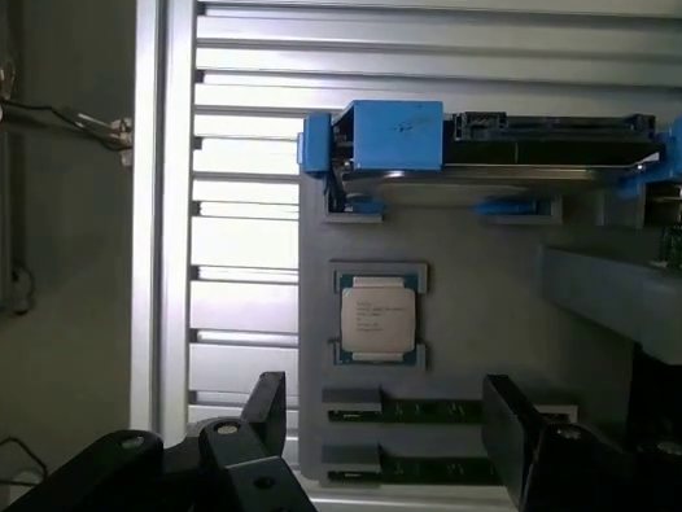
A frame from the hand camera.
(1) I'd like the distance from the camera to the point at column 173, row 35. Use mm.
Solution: Approx. 303 mm.
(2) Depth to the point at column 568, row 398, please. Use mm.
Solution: Approx. 307 mm.
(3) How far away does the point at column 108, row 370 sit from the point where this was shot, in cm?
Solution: Approx. 117.2 cm.
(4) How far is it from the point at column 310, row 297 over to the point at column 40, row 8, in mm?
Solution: Approx. 1142 mm.
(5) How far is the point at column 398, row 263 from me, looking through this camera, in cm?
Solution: Approx. 29.5 cm.
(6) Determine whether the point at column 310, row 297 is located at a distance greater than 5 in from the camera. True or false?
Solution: True.
